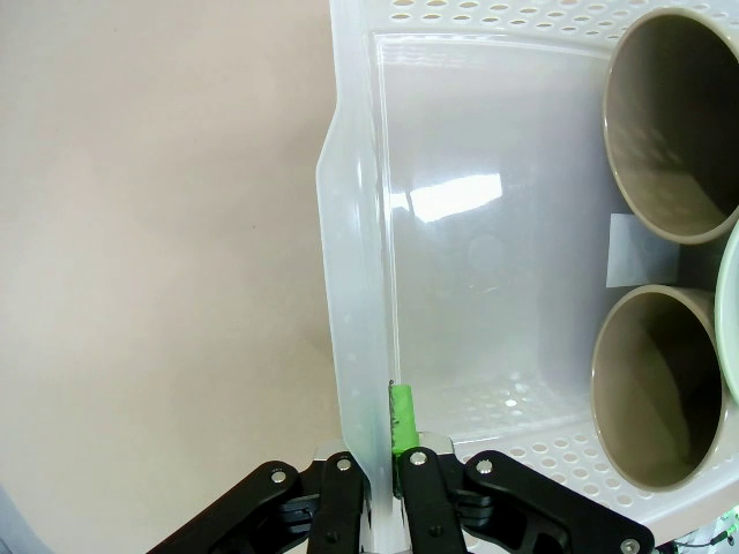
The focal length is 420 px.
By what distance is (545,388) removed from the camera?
19.8cm

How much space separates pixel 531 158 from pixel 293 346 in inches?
5.82

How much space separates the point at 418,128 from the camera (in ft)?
0.54

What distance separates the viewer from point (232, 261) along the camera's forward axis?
7.99 inches

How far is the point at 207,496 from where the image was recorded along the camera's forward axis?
0.831 ft

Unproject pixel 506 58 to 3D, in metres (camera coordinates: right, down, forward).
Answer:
(0.059, -0.096, 0.155)

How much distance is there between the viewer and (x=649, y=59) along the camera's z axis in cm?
12.1

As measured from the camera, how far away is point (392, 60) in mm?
156

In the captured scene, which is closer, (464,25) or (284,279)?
(464,25)

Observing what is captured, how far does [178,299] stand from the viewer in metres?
0.21

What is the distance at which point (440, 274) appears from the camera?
18.1 centimetres

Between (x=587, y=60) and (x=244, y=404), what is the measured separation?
0.827 feet

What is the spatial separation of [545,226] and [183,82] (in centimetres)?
18.7

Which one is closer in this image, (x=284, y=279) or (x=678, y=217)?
(x=678, y=217)

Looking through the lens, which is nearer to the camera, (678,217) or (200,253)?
(678,217)

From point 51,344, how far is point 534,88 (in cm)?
32.4

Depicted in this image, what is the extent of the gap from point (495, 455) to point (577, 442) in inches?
5.27

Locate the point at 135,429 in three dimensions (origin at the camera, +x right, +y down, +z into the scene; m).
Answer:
(-0.158, 0.099, 0.241)

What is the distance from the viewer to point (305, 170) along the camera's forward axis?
7.39 inches

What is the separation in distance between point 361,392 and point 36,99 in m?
0.26

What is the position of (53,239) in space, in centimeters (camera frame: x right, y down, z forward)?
(-19.6, -2.7, 20.7)
